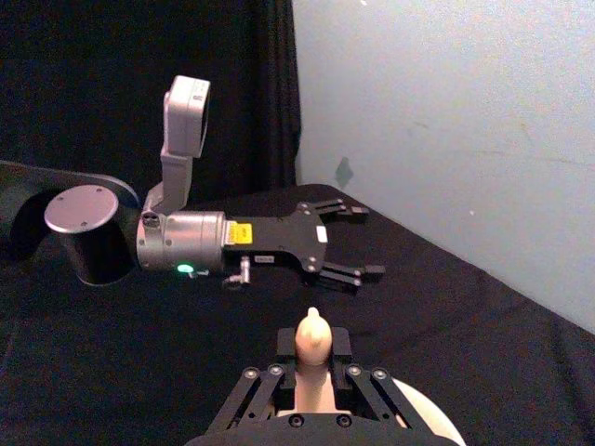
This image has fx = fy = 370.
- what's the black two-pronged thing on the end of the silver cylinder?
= It's a robot gripper.
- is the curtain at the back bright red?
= No, the curtain is black.
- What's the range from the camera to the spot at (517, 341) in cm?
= 40
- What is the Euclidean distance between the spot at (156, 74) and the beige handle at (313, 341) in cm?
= 85
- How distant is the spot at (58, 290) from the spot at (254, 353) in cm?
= 29
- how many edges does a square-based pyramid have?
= Eight edges
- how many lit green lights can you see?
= There is one lit green light.
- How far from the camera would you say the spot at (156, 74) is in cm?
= 83
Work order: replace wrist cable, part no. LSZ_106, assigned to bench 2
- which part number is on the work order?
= The part number is LSZ_106.
